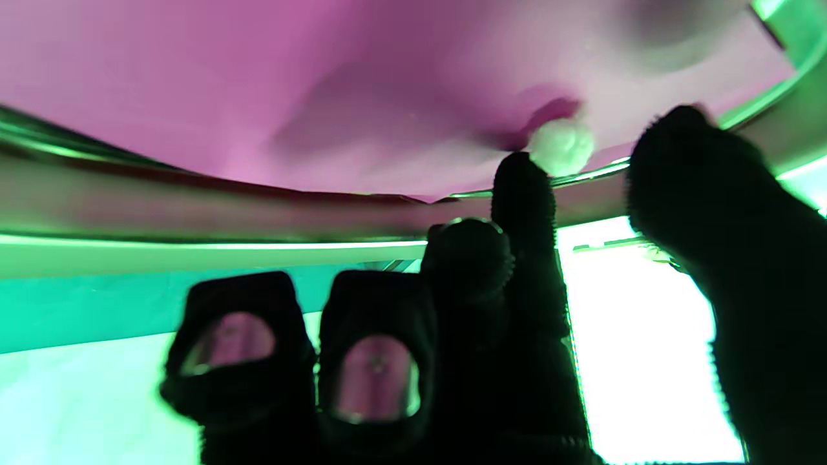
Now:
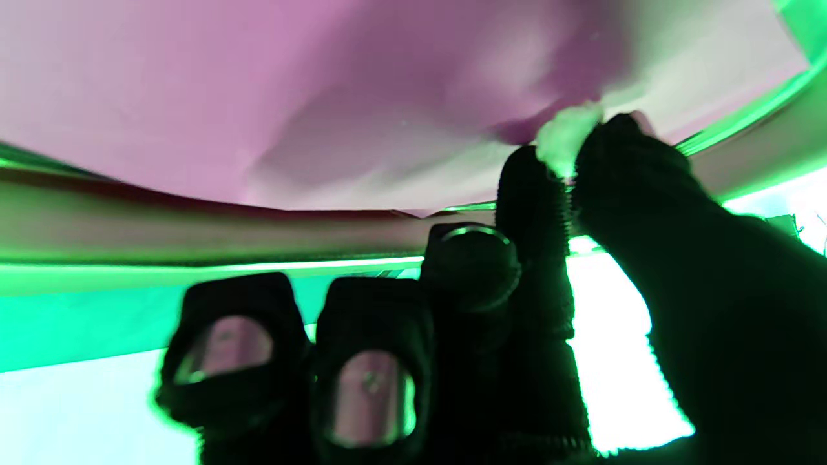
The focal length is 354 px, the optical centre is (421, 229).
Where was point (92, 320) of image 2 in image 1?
[116, 302]
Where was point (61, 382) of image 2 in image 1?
[88, 359]
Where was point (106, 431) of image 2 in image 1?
[129, 407]
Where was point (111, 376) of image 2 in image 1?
[134, 356]
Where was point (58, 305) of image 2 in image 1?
[85, 287]
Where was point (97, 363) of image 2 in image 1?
[121, 343]
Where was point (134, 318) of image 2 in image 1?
[155, 301]
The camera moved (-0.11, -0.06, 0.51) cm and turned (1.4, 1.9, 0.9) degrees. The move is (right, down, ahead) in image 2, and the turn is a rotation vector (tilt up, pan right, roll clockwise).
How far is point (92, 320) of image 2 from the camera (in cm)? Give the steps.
Match in image 1: (116, 302)
Lens distortion: small
Without the rotation = (116, 302) rotated by (-1.4, -1.9, -0.9) degrees = (94, 318)
Shift in x = 94 - 92 = 2 px, too small to triangulate
Estimated depth: about 35.5 cm
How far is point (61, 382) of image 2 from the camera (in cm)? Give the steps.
Match in image 1: (88, 359)
Lens distortion: small
Without the rotation = (88, 359) rotated by (-1.4, -1.9, -0.9) degrees = (64, 379)
Shift in x = 64 - 61 = 3 px, too small to triangulate
Estimated depth: about 33.4 cm
